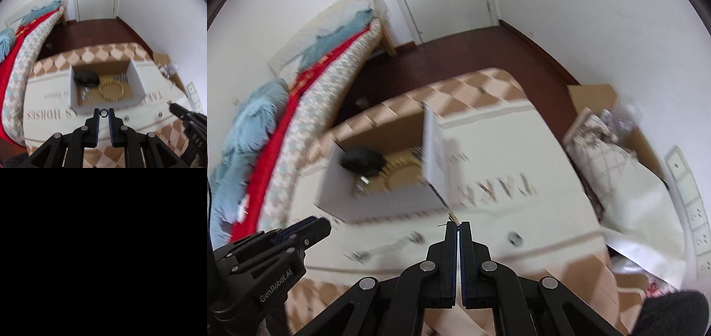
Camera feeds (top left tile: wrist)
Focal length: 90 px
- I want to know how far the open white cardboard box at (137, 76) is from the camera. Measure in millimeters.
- It's 223 mm away.
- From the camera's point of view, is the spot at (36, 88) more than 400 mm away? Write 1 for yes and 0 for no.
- 0
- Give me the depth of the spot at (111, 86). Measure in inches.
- The camera is 11.0 in from the spot at (111, 86).
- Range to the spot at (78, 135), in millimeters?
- Around 60 mm.
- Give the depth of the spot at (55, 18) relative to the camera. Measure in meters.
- 0.792 m.
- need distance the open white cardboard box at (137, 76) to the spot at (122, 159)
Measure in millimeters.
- Close to 232 mm.
